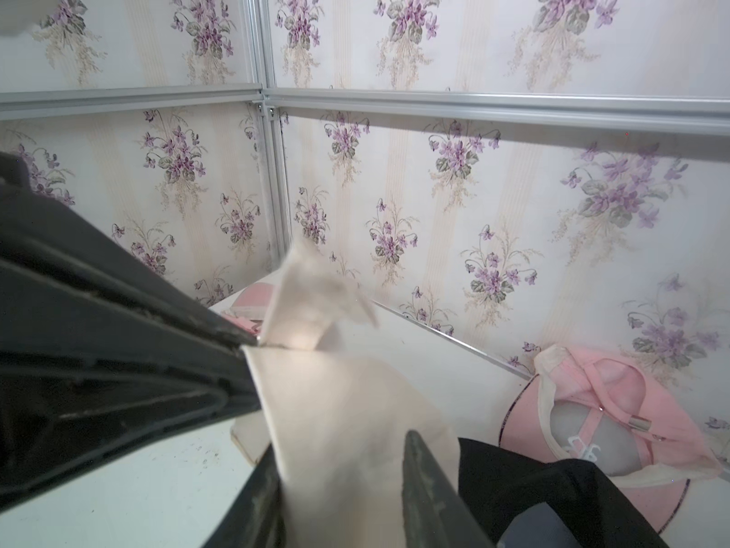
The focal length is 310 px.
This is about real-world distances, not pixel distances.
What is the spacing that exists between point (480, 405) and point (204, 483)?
1.328 feet

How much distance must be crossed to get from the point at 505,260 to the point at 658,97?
0.254m

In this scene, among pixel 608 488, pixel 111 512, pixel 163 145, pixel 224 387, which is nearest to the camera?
pixel 224 387

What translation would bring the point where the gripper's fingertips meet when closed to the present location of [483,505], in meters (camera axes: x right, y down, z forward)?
(0.130, 0.177, 0.239)

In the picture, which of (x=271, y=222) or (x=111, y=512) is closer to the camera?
(x=111, y=512)

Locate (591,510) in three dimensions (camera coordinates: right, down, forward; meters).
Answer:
(0.202, 0.199, 0.296)

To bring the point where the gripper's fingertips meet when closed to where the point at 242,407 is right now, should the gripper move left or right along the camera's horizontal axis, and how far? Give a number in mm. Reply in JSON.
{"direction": "left", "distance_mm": 32}

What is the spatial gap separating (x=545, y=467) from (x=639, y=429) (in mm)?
227

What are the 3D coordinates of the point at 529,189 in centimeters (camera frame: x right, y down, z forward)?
(24.5, -11.9, 48.4)

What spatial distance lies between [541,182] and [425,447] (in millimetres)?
484

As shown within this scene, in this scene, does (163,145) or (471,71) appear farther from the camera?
(163,145)

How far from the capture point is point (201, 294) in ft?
2.338

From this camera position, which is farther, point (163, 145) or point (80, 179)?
point (163, 145)

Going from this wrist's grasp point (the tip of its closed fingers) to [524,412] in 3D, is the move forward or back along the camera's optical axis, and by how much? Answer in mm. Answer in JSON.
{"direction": "forward", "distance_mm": 338}

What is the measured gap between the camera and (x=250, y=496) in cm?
6.7

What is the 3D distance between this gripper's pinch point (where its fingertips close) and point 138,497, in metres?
0.430

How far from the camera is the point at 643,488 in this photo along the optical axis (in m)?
0.374

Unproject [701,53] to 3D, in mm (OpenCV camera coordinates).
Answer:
(346, -213, 344)

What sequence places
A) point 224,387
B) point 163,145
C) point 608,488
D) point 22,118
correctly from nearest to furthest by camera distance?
point 224,387 → point 608,488 → point 22,118 → point 163,145

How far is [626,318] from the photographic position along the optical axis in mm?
476

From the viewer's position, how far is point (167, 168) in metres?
0.572

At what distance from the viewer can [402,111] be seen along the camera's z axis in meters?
0.492

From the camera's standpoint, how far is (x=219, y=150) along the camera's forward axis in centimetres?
64.4

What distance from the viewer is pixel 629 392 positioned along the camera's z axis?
475 mm

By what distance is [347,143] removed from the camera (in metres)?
0.627

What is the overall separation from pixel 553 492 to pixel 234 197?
733mm

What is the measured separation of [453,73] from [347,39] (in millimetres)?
206
